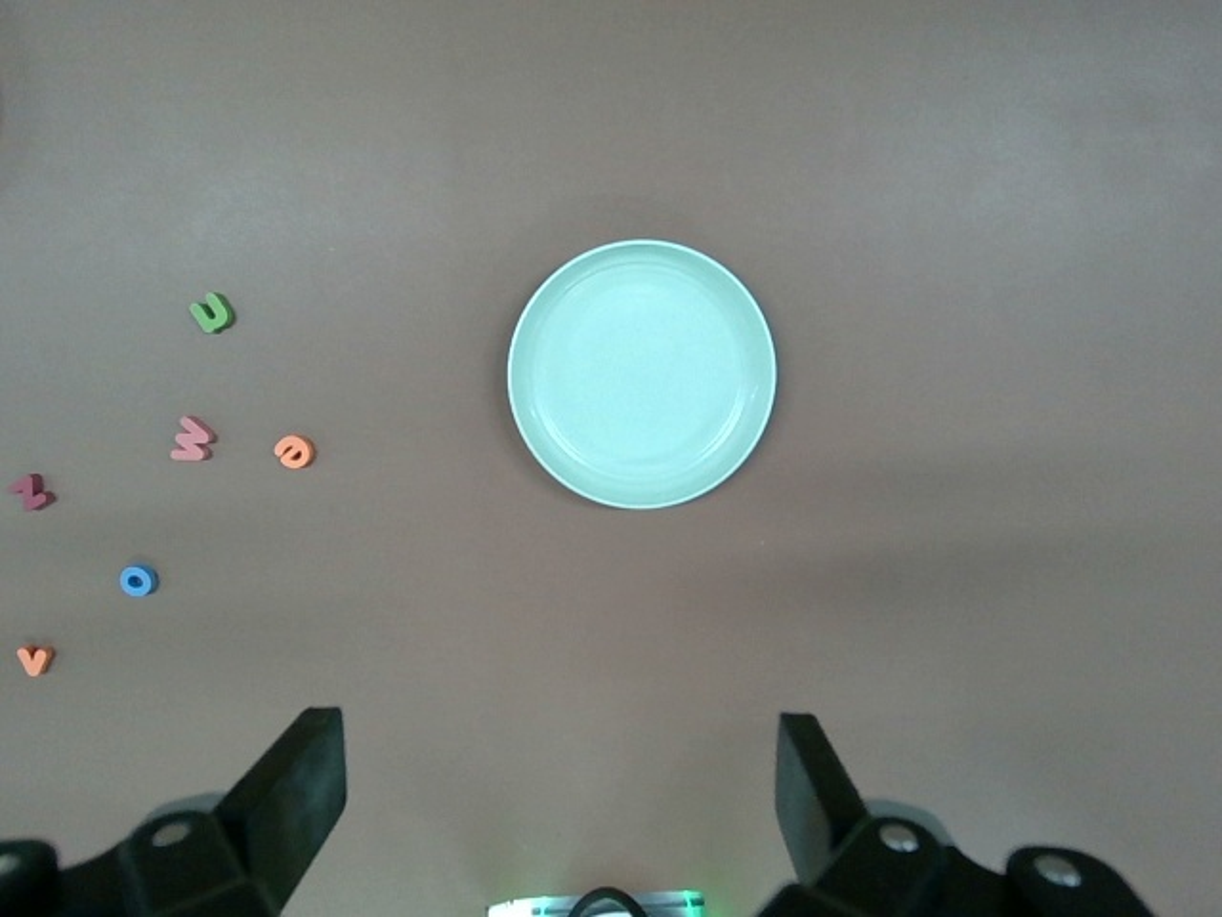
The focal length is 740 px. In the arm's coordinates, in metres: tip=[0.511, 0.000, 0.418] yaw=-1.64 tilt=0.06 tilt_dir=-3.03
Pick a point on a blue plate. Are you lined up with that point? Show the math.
Blue plate: pixel (642, 358)
Going straight down, the gripper lands at: (589, 443)
Gap right in the image ≈ 0.041 m
Gap up in the image ≈ 0.065 m
Image right, in the arm's axes = (cos(yaw), sin(yaw)) = (cos(-1.64), sin(-1.64)) = (-0.069, -0.998)
Image up, in the arm's axes = (-sin(yaw), cos(yaw)) = (0.998, -0.069)
Move = gap right · image right + gap up · image up = 0.041 · (-0.069, -0.998) + 0.065 · (0.998, -0.069) = (0.062, -0.045) m
Goal = tip + move = (0.511, 0.000) + (0.062, -0.045) = (0.573, -0.045) m
Length of the move = √(0.062² + (-0.045)²) = 0.077 m
Lined up (within 0.02 m)? 0.077 ≥ 0.02, so no
